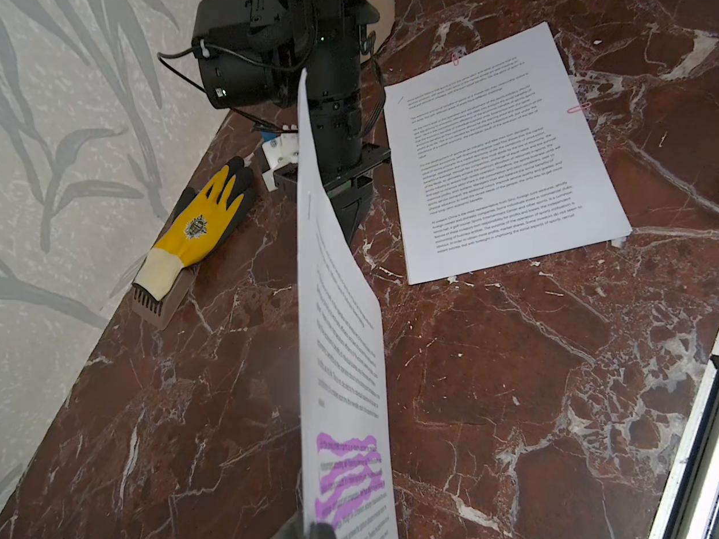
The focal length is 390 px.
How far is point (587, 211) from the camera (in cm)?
39.7
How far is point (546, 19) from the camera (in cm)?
49.3
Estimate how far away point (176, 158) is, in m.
0.684
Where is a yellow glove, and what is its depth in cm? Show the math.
Pixel: (220, 206)
Edges: (145, 290), (251, 171)
Span in pixels = √((251 − 145)² + (290 − 171)²) = 159 px
Physical span ≈ 23.2 cm
Distance from the camera = focal length × physical span / span in pixels = 390 × 23.2 / 159 = 56.9 cm
